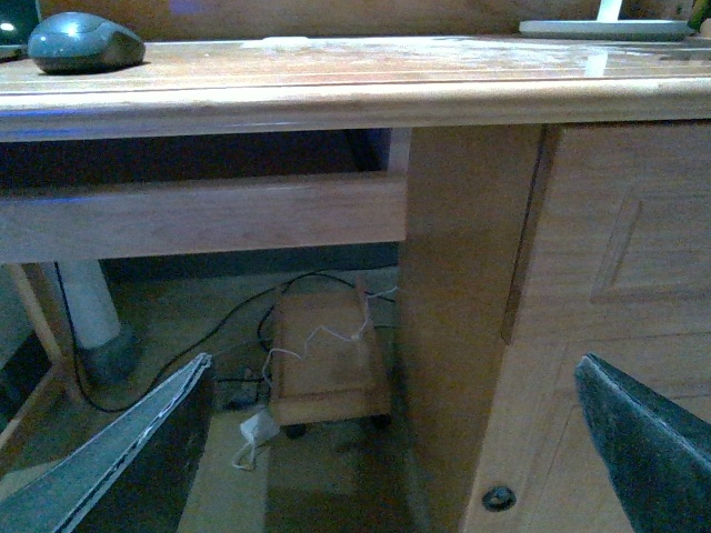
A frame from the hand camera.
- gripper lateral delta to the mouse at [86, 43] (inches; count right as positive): -8.2
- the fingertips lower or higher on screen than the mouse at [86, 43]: lower
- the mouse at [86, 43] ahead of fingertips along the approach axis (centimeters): 29.0
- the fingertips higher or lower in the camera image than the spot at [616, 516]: higher
